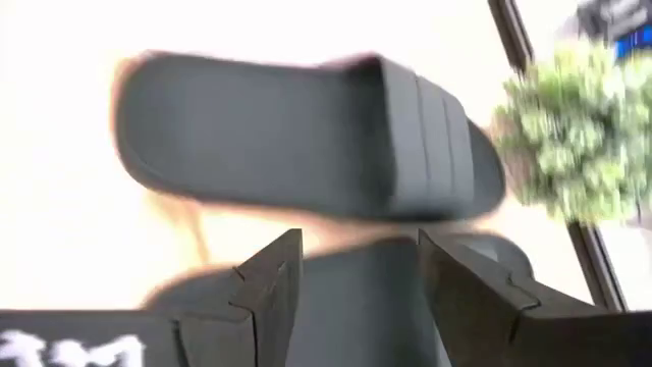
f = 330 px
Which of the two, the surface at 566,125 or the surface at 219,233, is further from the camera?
The surface at 566,125.
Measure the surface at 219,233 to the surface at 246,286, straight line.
4.4 inches.
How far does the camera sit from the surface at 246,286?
2.6 inches.
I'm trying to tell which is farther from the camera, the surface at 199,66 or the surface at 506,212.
The surface at 506,212.
